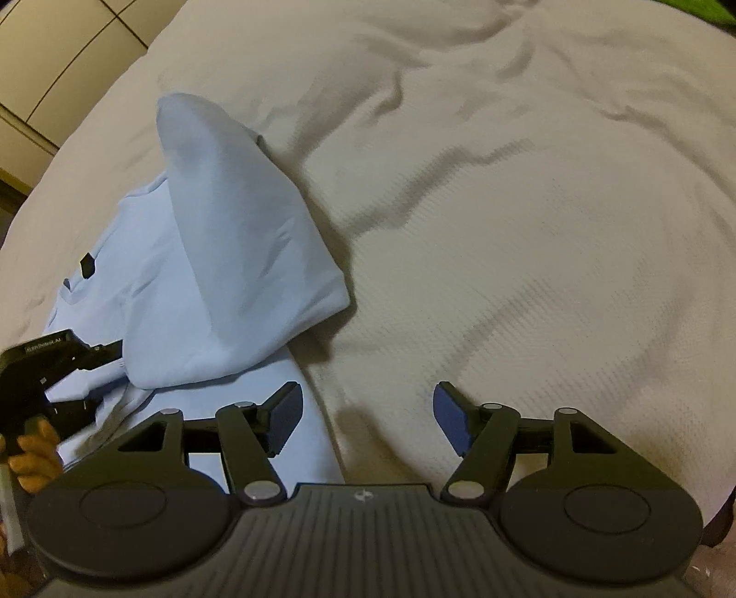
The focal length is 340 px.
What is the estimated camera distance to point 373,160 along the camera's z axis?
215 mm

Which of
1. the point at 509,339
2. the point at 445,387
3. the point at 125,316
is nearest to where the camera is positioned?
the point at 445,387

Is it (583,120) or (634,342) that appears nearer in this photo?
(634,342)

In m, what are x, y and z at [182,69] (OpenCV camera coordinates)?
(-0.288, -0.389, 0.378)

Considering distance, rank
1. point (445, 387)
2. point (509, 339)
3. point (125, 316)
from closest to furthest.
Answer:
point (445, 387) → point (509, 339) → point (125, 316)

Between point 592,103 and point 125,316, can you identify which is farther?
point 125,316

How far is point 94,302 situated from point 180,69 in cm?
39.7

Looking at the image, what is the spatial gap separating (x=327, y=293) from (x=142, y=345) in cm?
16.3

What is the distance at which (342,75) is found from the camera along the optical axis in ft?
0.784

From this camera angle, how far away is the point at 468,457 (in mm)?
69

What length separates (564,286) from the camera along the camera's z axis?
15.6 centimetres

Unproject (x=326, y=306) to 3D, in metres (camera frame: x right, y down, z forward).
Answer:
(-0.020, -0.006, 0.175)

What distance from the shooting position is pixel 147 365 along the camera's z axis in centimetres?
21.6

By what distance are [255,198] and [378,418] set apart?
13.0cm

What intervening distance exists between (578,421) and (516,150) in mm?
182

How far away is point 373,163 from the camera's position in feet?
0.701

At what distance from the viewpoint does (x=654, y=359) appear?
0.407 ft

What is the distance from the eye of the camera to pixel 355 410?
176 millimetres

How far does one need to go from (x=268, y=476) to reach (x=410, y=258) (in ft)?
0.497

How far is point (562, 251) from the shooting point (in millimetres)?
163

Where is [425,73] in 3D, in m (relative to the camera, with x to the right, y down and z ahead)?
(0.048, -0.197, 0.224)

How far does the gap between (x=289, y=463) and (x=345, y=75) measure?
29.2cm
